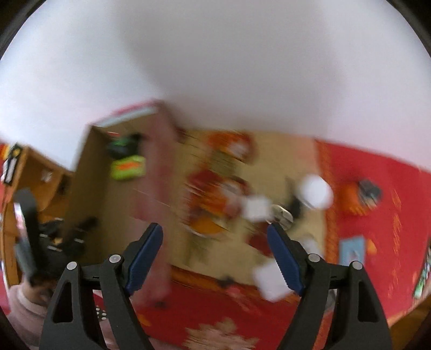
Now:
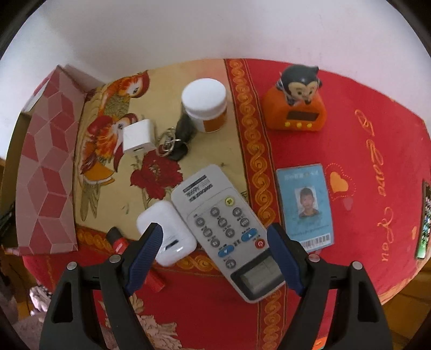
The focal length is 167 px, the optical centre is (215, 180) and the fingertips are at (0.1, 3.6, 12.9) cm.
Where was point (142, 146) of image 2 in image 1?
[262, 217]
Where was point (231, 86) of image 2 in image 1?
[321, 171]
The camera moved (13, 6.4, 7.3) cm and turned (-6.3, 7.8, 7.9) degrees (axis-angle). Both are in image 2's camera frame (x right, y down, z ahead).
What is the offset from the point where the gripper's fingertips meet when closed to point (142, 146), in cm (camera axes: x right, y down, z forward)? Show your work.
Match in image 1: (262, 217)
Lens distortion: too large to triangulate
Depth by eye: about 18.5 cm
Right of the camera: about -8.8 cm
Down from the camera: about -4.1 cm
Offset = (right, down, depth) - fingertips = (-8.8, -4.1, 18.5) - (0.1, 3.6, 12.9) = (-8.9, -7.7, 5.6) cm
Between the fingers? no
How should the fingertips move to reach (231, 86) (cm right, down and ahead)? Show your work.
Match in image 1: (321, 171)
Lens distortion: too large to triangulate
Depth by eye: about 20.7 cm
Right of the camera: about 2.2 cm
Down from the camera: about -13.2 cm
Offset = (right, down, depth) - fingertips = (2.2, -13.2, 20.7) - (0.1, 3.6, 12.9) = (2.1, -16.8, 7.8) cm
Between the fingers? no
